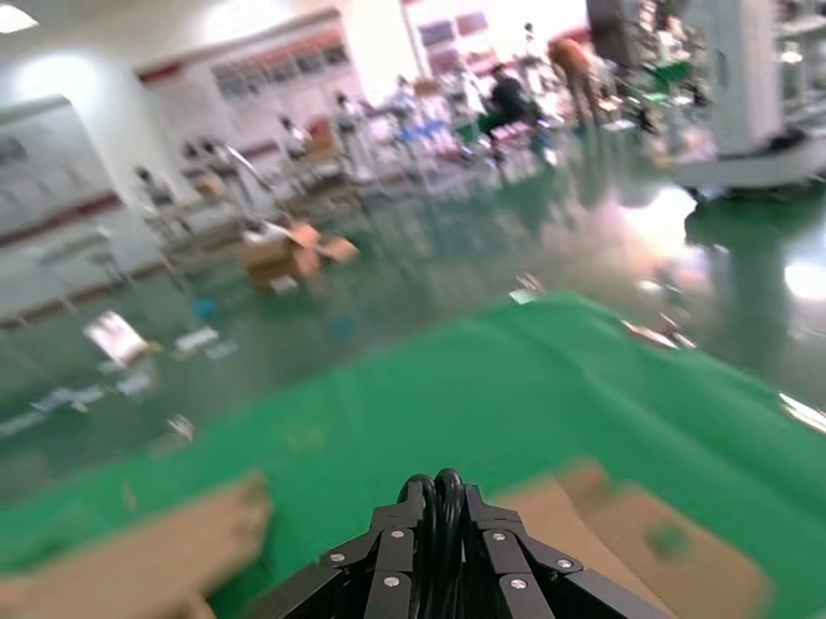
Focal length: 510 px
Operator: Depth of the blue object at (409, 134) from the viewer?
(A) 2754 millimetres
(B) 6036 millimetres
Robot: B
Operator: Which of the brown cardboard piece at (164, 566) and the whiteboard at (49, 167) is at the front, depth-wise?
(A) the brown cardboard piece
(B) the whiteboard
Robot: A
